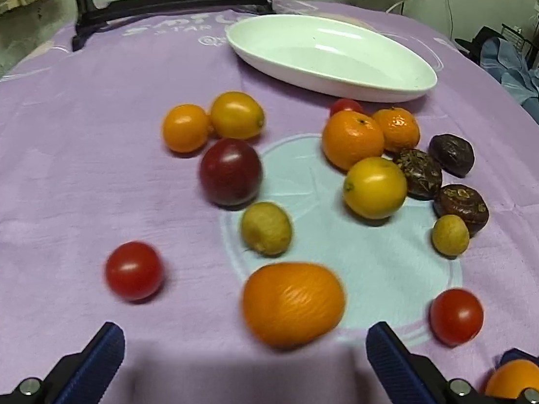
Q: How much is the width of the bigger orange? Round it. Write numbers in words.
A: Four centimetres
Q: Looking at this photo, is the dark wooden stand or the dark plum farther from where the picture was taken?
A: The dark wooden stand
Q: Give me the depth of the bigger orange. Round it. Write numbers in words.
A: Eleven centimetres
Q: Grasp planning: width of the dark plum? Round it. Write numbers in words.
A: Four centimetres
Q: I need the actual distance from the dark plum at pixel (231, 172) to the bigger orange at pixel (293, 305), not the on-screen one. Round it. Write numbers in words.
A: Eight centimetres
